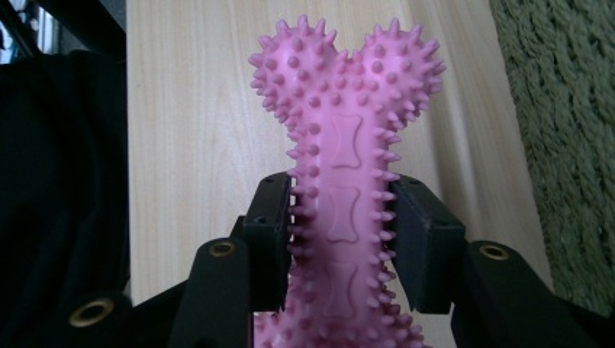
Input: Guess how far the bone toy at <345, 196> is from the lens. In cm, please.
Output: 7.2 cm
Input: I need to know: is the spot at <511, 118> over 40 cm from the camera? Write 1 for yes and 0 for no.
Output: 0
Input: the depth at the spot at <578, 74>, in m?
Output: 0.120 m
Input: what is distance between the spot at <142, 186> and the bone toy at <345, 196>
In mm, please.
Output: 173 mm
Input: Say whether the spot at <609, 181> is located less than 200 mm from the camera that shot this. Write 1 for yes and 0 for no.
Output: 1
